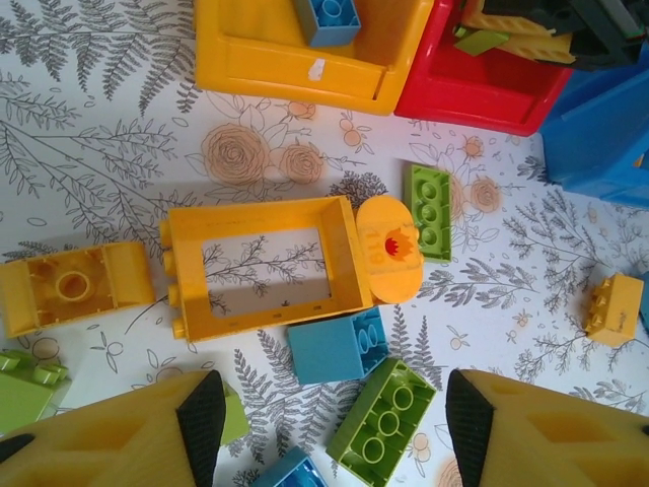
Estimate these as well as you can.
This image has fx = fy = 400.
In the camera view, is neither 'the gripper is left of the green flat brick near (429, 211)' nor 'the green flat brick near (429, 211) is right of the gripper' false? Yes
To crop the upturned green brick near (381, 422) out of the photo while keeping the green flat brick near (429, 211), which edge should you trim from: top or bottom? Bottom
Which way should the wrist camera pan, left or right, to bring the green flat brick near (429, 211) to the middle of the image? Right
